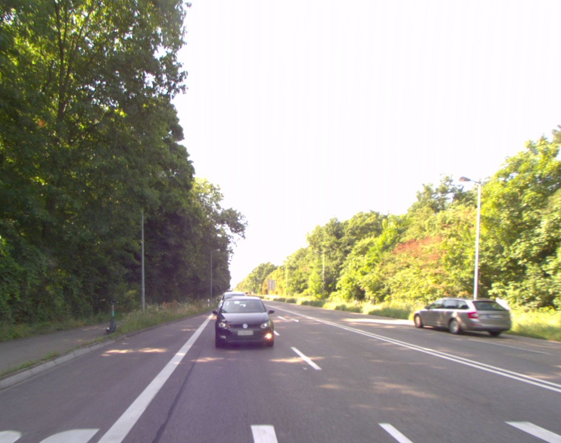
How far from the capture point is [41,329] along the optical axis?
1197 centimetres

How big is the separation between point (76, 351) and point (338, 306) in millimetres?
33152

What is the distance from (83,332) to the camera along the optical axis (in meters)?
13.7

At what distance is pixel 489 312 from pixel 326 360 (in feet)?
24.1

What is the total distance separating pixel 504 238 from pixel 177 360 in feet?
78.2

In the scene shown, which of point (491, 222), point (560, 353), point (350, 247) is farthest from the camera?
point (350, 247)

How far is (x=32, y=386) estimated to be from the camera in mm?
5922

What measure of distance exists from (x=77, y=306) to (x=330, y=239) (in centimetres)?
4806

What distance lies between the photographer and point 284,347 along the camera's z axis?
417 inches

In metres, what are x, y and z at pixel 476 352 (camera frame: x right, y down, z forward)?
(5.49, 3.74, 10.63)

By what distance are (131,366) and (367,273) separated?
40.4 meters

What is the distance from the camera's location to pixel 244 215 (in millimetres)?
54062

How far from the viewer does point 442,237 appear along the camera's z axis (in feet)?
104

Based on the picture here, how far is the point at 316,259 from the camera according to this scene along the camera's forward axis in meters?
72.0

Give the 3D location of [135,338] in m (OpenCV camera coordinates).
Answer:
(-5.51, 4.34, 12.64)

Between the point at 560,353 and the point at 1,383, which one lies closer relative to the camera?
the point at 1,383

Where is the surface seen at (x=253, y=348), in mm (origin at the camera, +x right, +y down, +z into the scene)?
(-815, 3750, 10328)

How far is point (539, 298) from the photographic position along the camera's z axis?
925 inches

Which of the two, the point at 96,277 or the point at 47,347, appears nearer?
the point at 47,347

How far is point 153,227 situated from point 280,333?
19.0 meters

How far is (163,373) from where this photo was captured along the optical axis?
22.8 feet

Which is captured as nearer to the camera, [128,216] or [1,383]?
[1,383]

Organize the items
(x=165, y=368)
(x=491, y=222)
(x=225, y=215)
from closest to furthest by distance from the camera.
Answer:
1. (x=165, y=368)
2. (x=491, y=222)
3. (x=225, y=215)
